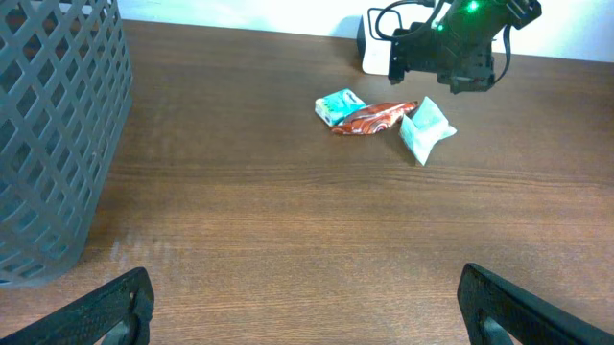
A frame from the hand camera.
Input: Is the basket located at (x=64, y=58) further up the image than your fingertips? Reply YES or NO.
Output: YES
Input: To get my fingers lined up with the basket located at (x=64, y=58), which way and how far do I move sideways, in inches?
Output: 8.6 left
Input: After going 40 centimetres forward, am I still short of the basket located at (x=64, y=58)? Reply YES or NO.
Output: NO
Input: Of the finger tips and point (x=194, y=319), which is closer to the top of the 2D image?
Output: the finger tips
